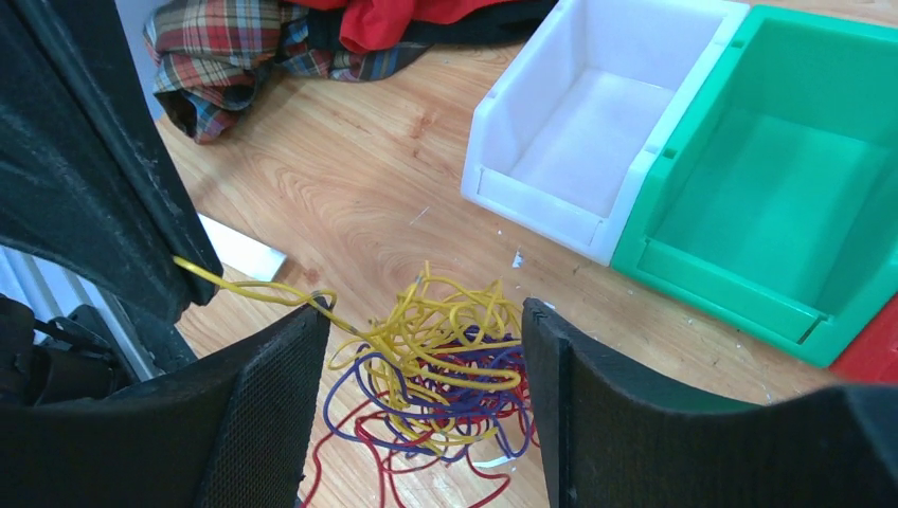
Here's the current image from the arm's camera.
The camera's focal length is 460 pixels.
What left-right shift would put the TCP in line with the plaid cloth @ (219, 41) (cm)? left: 20.9 cm
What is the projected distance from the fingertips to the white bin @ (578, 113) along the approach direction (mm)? 252 mm
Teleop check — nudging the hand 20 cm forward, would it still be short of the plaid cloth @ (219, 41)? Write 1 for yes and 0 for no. 1
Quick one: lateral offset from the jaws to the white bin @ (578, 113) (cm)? right: 11.7 cm
